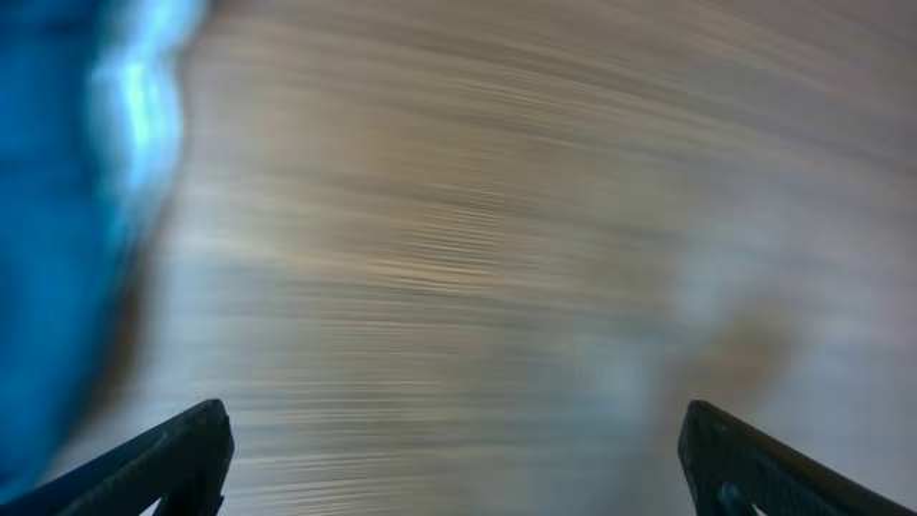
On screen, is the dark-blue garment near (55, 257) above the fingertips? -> yes
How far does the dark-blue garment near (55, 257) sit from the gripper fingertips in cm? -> 17.7cm
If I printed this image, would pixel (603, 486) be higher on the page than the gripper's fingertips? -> no
